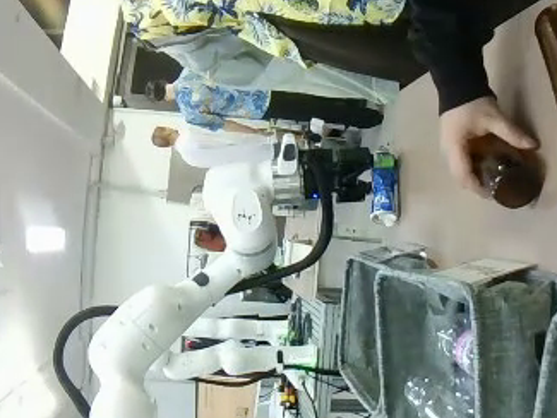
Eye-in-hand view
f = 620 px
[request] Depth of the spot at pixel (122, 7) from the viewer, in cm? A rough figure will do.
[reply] 132 centimetres.
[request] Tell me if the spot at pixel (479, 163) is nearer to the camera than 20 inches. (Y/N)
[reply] N.
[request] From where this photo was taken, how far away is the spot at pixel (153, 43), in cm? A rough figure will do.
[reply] 138 centimetres.
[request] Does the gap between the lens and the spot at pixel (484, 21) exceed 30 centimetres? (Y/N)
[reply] Y.
